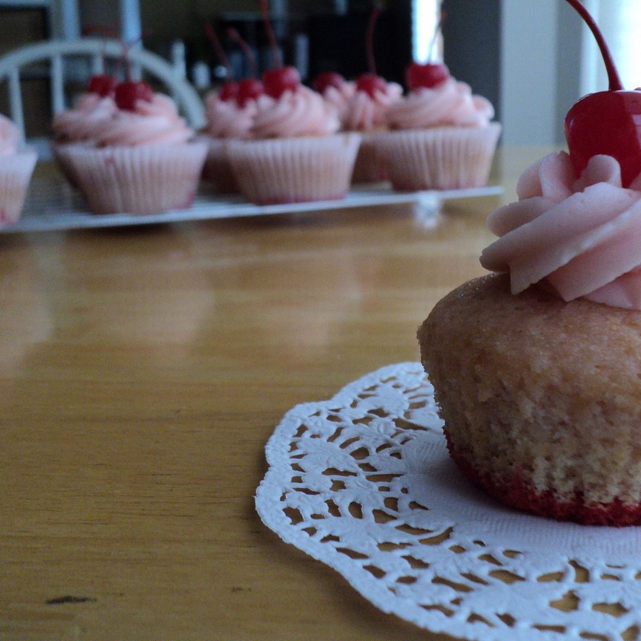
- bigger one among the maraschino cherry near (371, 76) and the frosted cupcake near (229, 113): The frosted cupcake
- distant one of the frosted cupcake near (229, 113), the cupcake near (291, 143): The frosted cupcake
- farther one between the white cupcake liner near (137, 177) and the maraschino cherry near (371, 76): The maraschino cherry
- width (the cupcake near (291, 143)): 2.6 in
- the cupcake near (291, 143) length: 4.0 in
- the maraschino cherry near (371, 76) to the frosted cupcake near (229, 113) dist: 3.4 in
